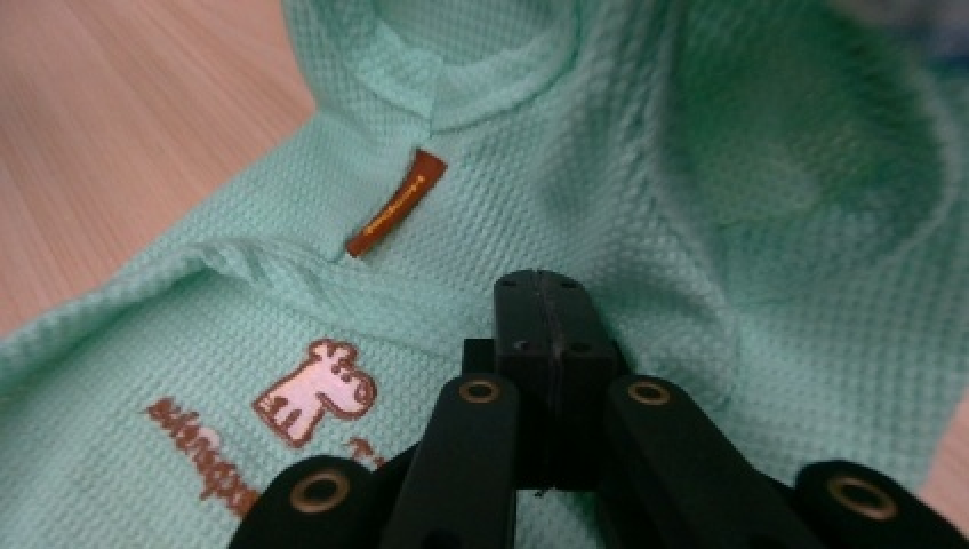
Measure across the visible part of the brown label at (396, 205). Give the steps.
Real span ≈ 3.3 cm
Endpoints: (357, 258), (434, 155)
Span in pixels = √((434 − 357)² + (258 − 155)²) = 129 px
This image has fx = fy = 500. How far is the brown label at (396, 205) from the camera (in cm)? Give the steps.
Depth = focal length × real span / span in pixels = 500 × 3.3 / 129 = 12.8 cm
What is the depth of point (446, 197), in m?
0.121
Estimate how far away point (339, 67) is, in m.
0.143
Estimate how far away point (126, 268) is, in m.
0.129
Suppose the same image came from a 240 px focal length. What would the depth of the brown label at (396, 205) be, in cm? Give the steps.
Depth = focal length × real span / span in pixels = 240 × 3.3 / 129 = 6.1 cm
